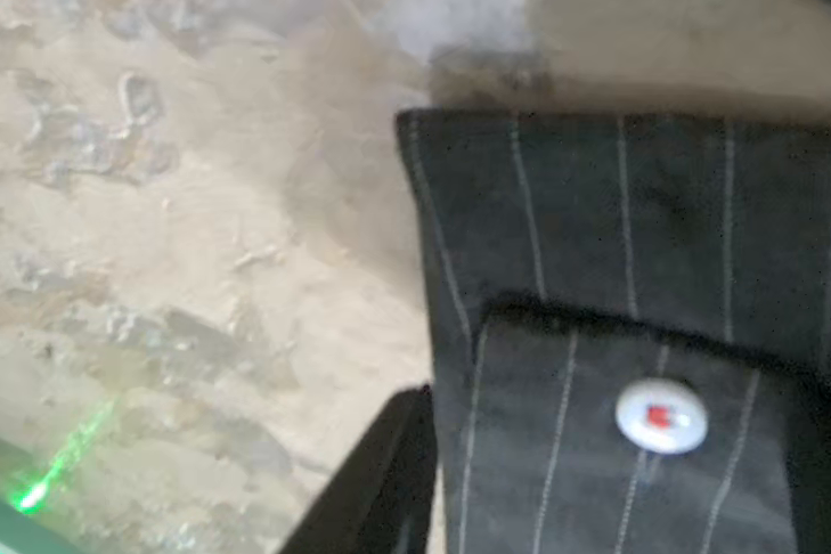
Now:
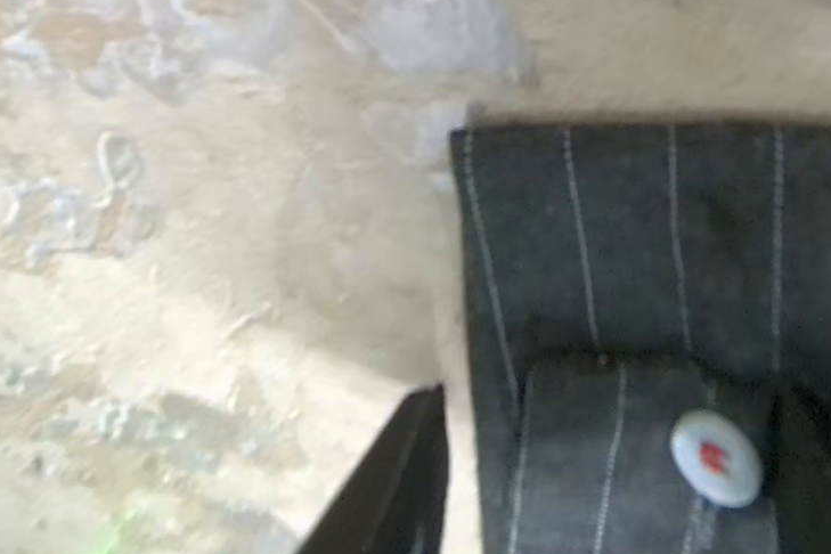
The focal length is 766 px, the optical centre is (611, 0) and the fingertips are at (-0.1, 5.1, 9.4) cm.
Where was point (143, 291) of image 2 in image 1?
[154, 218]
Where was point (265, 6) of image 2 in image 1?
out of view
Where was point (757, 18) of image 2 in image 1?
[771, 60]
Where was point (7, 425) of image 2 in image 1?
[21, 315]
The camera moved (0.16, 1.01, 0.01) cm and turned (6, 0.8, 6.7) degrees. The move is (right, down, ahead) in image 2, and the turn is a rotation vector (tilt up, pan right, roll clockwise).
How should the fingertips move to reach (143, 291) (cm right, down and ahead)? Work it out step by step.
In image 1: (154, 218)
Lens distortion: small
Corrected for the turn = (154, 218) rotated by (-6, -0.8, -6.7) degrees = (155, 366)
Disparity in y = 366 - 291 = 75 px
Pixels from centre = 366 - 0 = 366 px
Depth = (focal length * move down - pixels from centre * move ahead) / disparity = (766 * 1.01 - 366 * 0.01) / 75 = (773.66 - 3.66) / 75 = 770 / 75 = 10.3 cm
Right of the camera ~ -6.3 cm
Down from the camera ~ 3.7 cm
From the fingertips = (right, down, depth) - fingertips = (-6.3, 3.7, 10.3) - (-0.1, 5.1, 9.4) = (-6.2, -1.4, 0.9) cm
Between the fingers? no
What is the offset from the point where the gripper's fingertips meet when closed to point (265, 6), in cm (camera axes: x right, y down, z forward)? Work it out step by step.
In image 1: out of view, so can't triangulate
Depth by eye ~ 8.3 cm
Right of the camera = (x - centre x) * depth / focal length = (265 - 611) * 8.3 / 766 = -3.7 cm
Down from the camera = (y - centre y) * depth / focal length = (6 - 0) * 8.3 / 766 = 0.1 cm
From the fingertips = (right, down, depth) - fingertips = (-3.7, 0.1, 8.3) - (-0.1, 5.1, 9.4) = (-3.6, -5.0, -1.1) cm
Between the fingers? no
